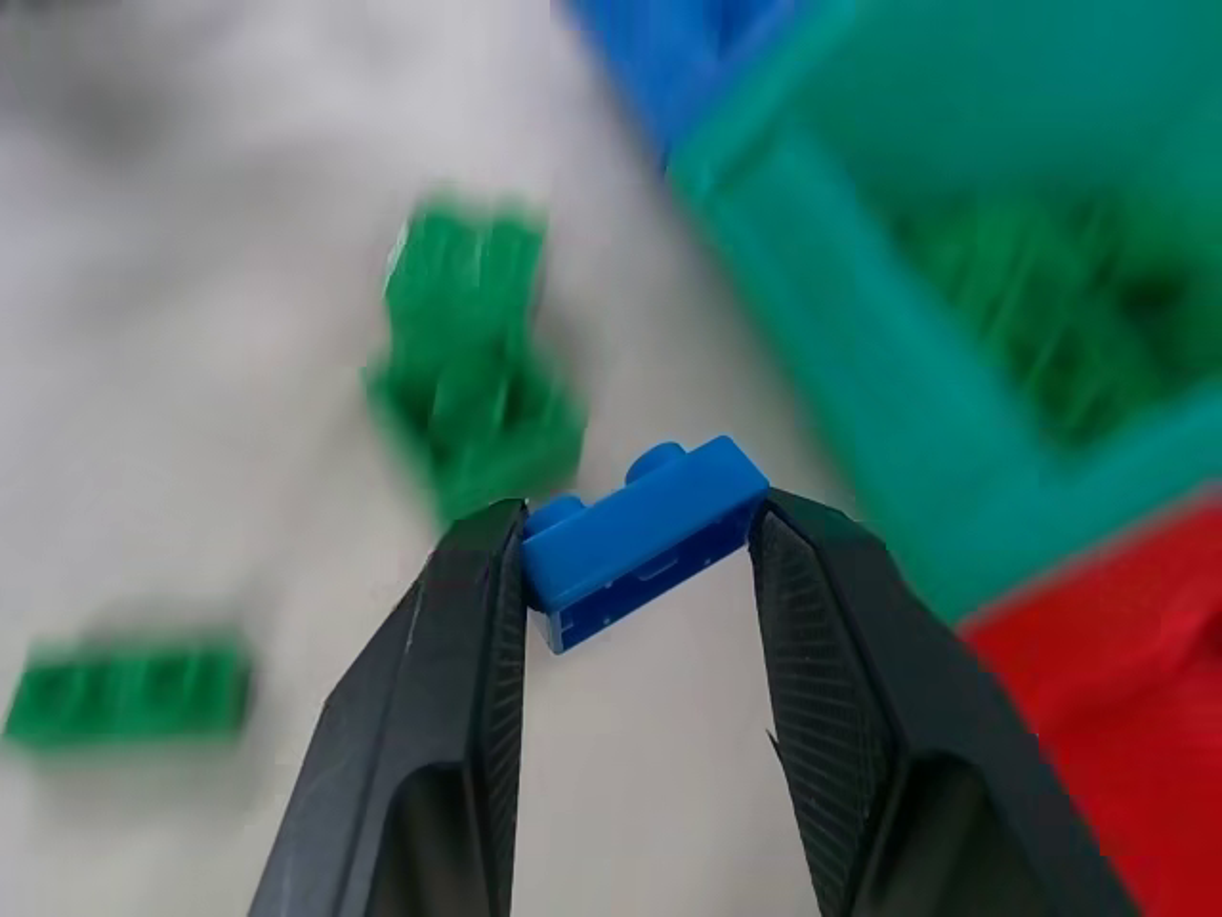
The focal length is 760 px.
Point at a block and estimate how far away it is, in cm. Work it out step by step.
Location: (604, 558)
Endpoints: (531, 591), (753, 464)
Size in pixels = √((753 − 531)² + (591 − 464)²) = 256 px
True size ≈ 3.1 cm
Distance from the camera = focal length × true size ÷ size in pixels = 760 × 3.1 ÷ 256 = 9.2 cm
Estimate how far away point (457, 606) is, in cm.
7.3
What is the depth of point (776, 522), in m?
0.089
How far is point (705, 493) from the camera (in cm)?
9.2
